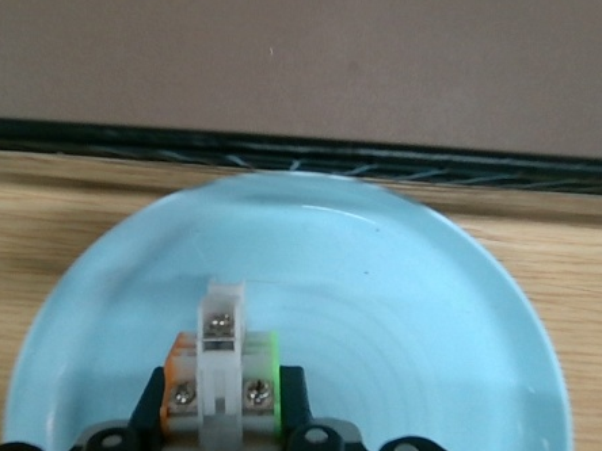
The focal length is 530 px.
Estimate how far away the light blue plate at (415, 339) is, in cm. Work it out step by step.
Physical span ≈ 16.8 cm
Edge pixels: (48, 299), (557, 362)
Span in pixels = √((557 - 48)² + (362 - 299)²) = 513 px
Depth = focal length · physical span / span in pixels = 530 · 16.8 / 513 = 17.4 cm
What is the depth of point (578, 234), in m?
0.186
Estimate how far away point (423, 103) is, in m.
0.342
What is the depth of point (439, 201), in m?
0.184
